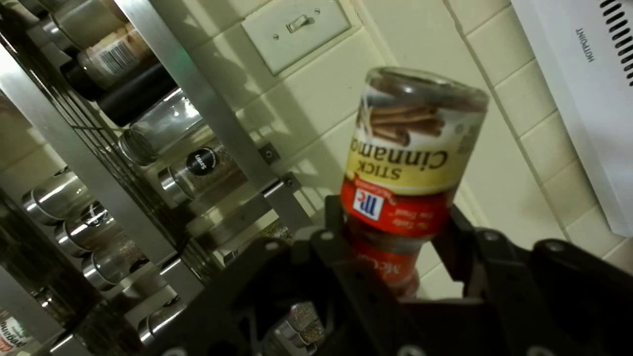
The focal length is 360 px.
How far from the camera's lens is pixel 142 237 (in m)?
0.35

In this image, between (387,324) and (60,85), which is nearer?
(387,324)

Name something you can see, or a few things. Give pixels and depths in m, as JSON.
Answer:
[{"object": "container", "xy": [411, 157], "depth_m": 0.126}]

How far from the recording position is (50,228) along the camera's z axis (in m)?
0.41

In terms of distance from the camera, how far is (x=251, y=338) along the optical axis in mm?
99

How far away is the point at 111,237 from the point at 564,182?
2.028ft

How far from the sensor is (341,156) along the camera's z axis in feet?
1.56

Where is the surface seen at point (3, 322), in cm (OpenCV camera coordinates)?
(-30.5, 13.7, 35.0)

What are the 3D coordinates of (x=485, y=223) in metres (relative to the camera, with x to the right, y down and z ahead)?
(0.243, 0.064, 0.533)

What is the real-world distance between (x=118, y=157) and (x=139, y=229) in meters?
0.09

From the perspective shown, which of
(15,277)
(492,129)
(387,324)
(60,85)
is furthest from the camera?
(492,129)

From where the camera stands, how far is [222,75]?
432mm

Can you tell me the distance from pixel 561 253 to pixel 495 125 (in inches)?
17.53

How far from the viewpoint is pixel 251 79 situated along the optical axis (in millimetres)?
439

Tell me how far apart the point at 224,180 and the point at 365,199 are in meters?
0.31

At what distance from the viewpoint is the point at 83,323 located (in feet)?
1.20

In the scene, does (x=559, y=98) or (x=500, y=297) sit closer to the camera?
(x=500, y=297)

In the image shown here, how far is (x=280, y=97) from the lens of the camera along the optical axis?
44.9cm
